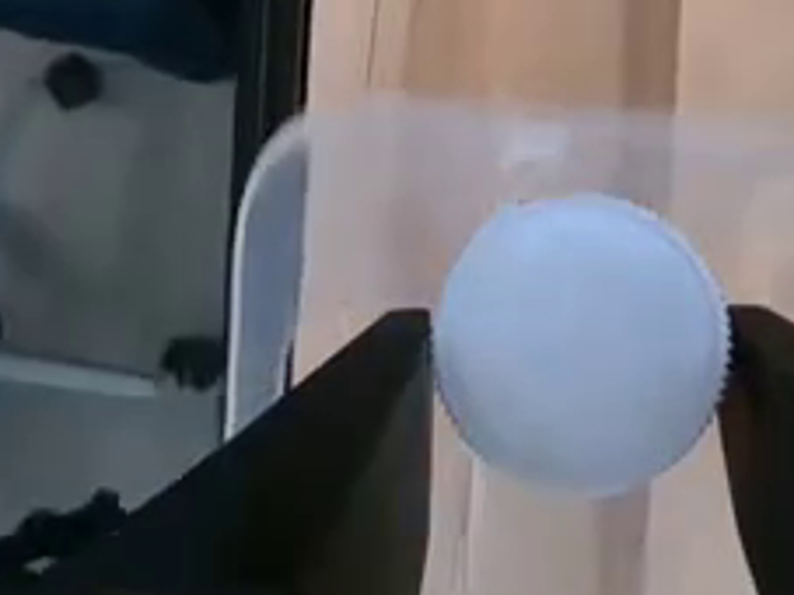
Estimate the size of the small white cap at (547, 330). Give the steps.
Actual size: about 2.5 cm
Edges: (441, 295), (720, 388)
Size in pixels = sqrt((720 - 441)^2 + (388 - 295)^2) = 294 px
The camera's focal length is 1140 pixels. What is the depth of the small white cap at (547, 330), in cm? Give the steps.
Depth = focal length * actual size / size in pixels = 1140 * 2.5 / 294 = 9.7 cm
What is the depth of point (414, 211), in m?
0.273
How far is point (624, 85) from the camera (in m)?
0.251
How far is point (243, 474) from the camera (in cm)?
7.1
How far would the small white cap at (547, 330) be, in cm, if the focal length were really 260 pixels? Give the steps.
Depth = focal length * actual size / size in pixels = 260 * 2.5 / 294 = 2.2 cm
